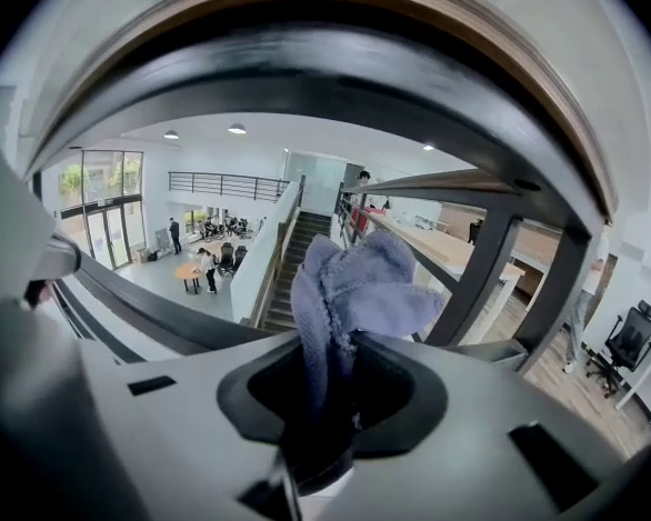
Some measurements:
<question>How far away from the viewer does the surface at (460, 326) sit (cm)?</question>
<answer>The camera is 27.5 cm from the surface at (460, 326).</answer>
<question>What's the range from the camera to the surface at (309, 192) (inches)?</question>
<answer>Estimated at 287.9 in.</answer>
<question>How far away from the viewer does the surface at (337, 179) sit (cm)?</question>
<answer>It's about 710.9 cm away.</answer>
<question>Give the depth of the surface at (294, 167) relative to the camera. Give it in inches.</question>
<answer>Looks like 272.7 in.</answer>
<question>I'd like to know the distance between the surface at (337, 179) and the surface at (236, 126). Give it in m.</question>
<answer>I'd say 4.642 m.</answer>
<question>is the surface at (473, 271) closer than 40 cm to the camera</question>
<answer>Yes.</answer>
